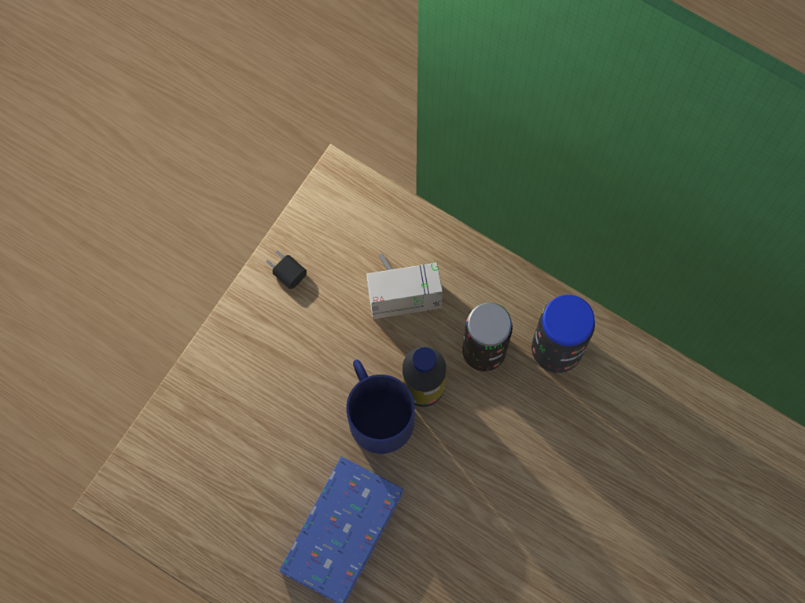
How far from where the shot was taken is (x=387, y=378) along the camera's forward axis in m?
1.813

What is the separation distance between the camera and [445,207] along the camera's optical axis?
2771 millimetres

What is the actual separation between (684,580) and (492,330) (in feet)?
1.383

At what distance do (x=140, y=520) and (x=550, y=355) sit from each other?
0.589 metres

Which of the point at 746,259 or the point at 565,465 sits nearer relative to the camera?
the point at 565,465

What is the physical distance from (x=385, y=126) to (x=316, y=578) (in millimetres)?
1407

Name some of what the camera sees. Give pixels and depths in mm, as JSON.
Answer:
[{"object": "bottle", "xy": [424, 375], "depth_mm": 1763}]

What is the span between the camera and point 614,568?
182.5 cm

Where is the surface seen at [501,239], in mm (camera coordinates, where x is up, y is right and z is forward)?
(124, 197, 2738)

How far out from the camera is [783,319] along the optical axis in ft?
7.480

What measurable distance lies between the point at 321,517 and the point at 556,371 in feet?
1.234

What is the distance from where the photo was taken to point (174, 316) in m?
2.862

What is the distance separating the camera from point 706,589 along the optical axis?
1.816 m

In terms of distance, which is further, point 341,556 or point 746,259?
point 746,259

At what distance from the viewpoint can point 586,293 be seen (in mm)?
2725

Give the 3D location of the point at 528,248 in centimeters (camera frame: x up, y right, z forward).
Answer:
(10.3, 24.6, 269.5)

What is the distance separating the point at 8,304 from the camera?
9.423 feet
